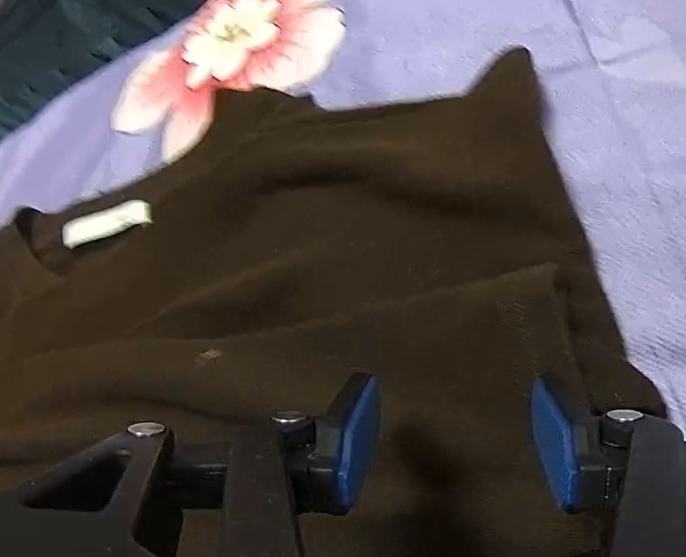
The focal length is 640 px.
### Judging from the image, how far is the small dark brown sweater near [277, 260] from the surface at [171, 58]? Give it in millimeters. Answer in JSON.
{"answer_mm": 196}

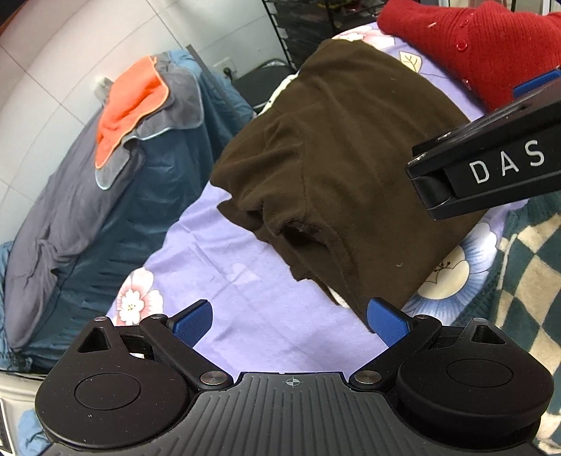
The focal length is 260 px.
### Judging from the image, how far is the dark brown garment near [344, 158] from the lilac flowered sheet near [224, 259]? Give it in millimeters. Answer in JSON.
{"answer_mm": 215}

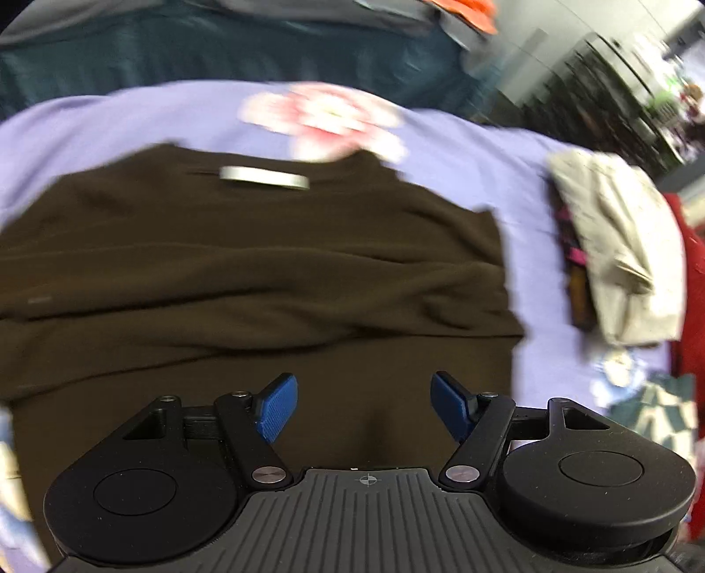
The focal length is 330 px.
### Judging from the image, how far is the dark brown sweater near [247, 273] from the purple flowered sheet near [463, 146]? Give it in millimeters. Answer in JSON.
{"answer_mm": 276}

